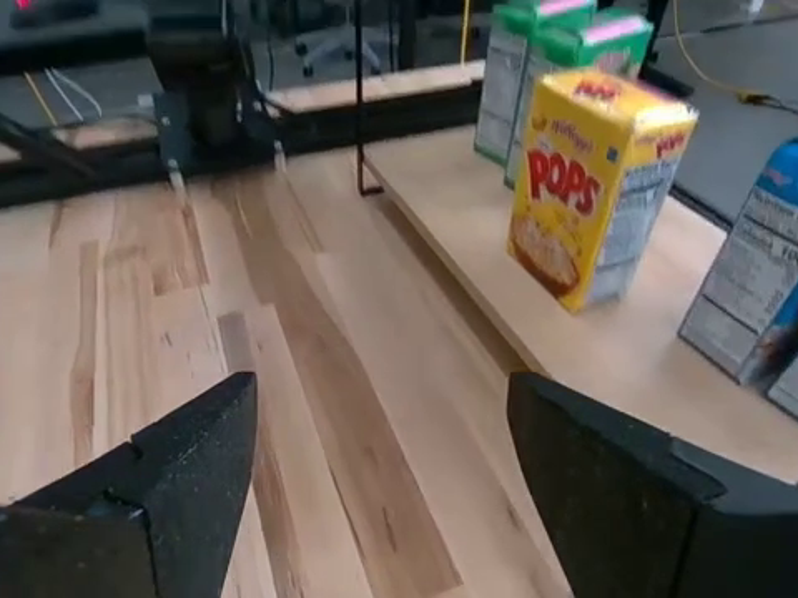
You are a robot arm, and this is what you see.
[request] how far sideways is the blue cereal box @ (783, 274) from the tool tip
Report lengths in meters.
[reply] right: 0.195 m
[request] What side-to-side motion aligns the claw with the yellow cereal box @ (605, 135), in meters?
[reply] right: 0.121 m
[request] Teleop check — nudging the hand 0.1 m forward, would it still be short of the blue cereal box @ (783, 274)? True or false?
[reply] true
[request] From the tips of the fingers, how far forward along the approach axis is the yellow cereal box @ (605, 135), in meters?
[reply] 0.182 m
[request] Am I supposed to move up or down in my camera frame to point at the yellow cereal box @ (605, 135)?
[reply] up
